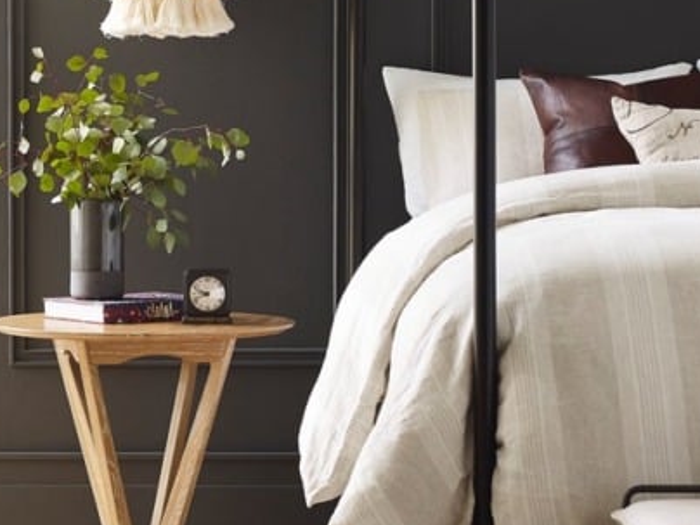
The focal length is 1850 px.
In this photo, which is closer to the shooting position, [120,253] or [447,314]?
[447,314]

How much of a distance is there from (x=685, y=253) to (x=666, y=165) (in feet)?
1.63

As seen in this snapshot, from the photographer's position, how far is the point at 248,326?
3.60m

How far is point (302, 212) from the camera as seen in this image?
4.12m

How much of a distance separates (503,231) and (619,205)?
0.77ft

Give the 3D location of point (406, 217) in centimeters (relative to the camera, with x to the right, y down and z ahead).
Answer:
(12, -10, 415)

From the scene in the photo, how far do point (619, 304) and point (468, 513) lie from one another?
14.5 inches

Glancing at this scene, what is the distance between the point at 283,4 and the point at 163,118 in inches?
14.5

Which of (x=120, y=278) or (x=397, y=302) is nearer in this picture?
(x=397, y=302)

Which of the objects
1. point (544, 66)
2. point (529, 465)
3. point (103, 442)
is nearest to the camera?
point (529, 465)

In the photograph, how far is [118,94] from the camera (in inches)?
147

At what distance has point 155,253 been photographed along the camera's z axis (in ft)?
13.5

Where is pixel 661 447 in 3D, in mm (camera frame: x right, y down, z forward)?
(429, 257, 2603)

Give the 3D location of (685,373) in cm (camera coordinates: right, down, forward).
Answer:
(47, 16, 263)

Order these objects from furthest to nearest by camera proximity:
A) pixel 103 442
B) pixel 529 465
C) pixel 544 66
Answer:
pixel 544 66, pixel 103 442, pixel 529 465

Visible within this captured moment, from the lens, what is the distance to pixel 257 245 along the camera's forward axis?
412 cm

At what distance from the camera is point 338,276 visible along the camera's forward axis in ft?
13.5

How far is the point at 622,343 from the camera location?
2642 mm

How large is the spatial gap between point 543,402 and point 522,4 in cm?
186

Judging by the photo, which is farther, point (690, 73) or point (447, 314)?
point (690, 73)

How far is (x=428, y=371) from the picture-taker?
2634 millimetres

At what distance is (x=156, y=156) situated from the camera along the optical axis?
3.74m

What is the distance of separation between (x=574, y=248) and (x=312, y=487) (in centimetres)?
66
